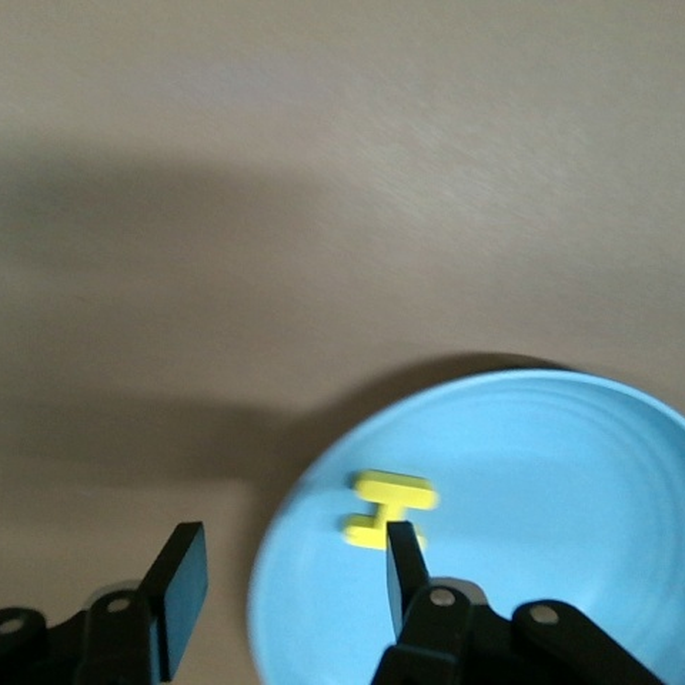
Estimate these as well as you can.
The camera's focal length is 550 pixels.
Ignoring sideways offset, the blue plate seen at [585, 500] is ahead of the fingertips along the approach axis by 2.5 in.
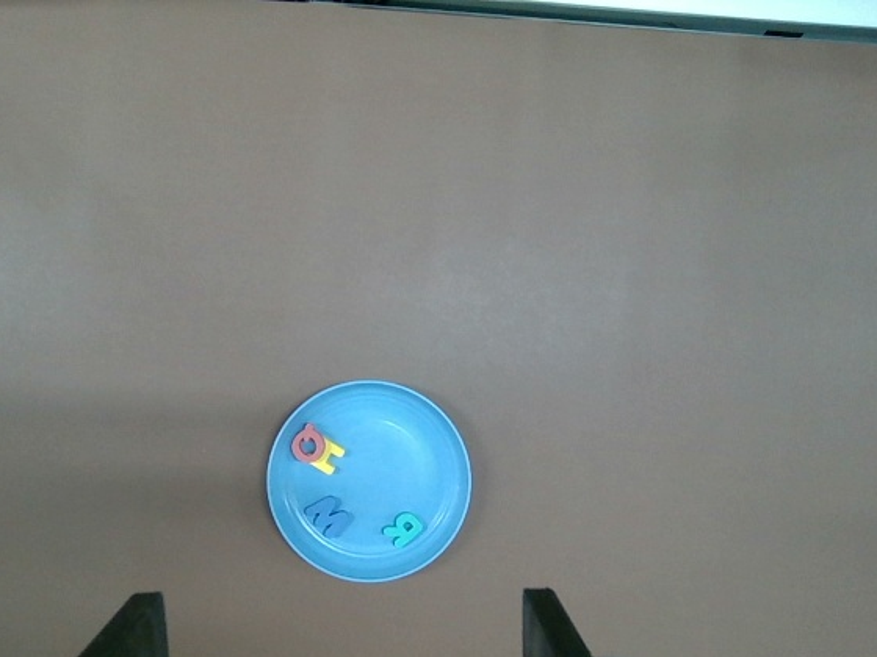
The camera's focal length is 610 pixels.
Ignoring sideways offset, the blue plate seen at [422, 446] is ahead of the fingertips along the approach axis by 17.1 in.
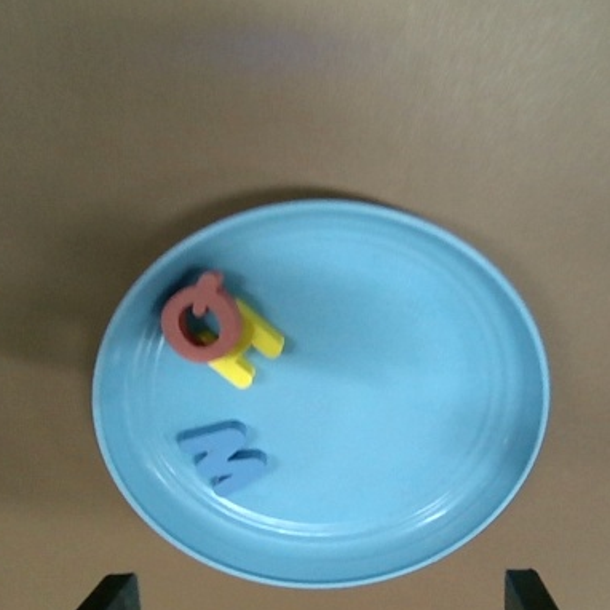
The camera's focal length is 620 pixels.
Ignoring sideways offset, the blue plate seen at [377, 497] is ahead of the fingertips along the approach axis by 5.8 in.
